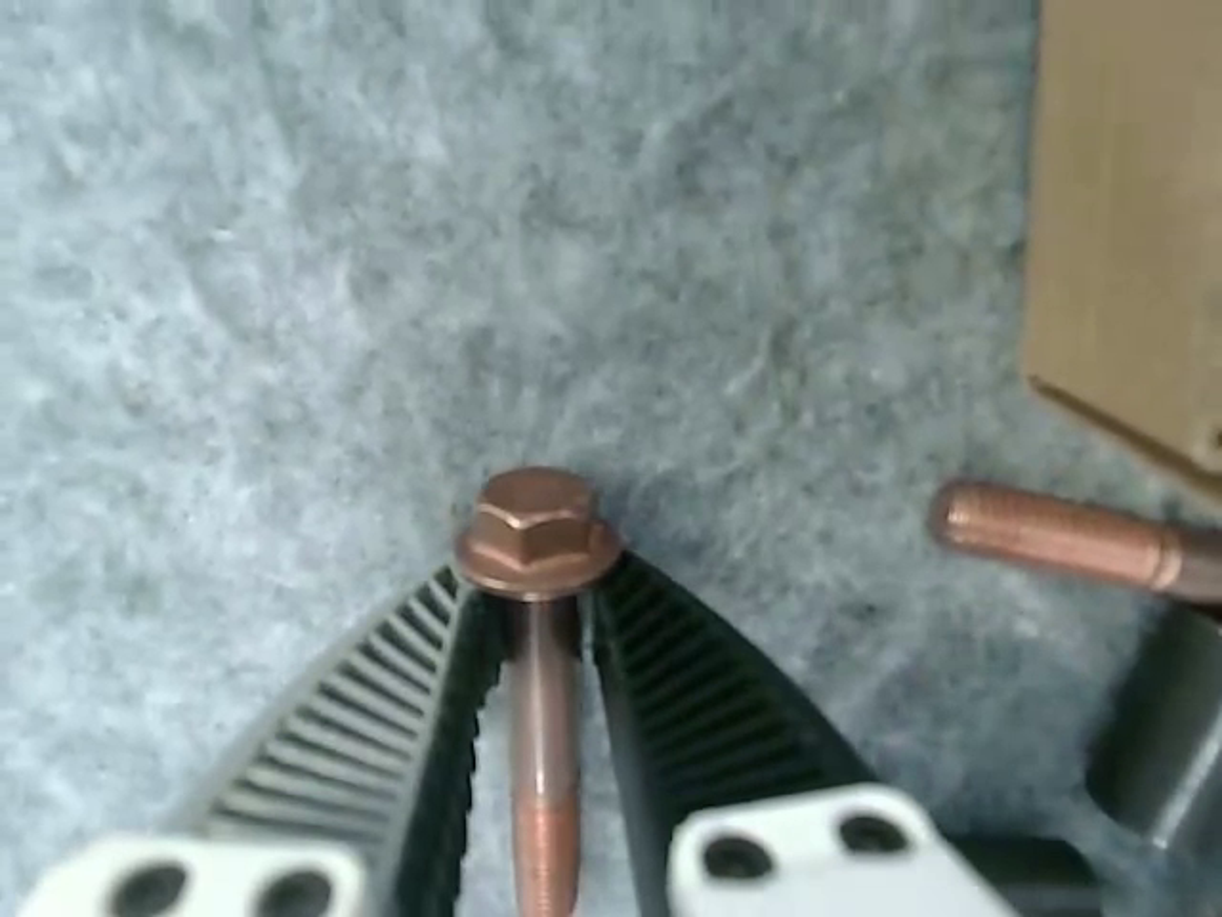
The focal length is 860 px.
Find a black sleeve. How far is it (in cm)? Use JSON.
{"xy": [1165, 736], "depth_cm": 11.6}
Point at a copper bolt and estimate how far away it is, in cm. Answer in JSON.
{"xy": [537, 539], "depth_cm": 10.4}
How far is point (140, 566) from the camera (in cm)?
12.2
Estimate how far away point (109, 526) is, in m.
0.120
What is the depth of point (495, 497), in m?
0.105
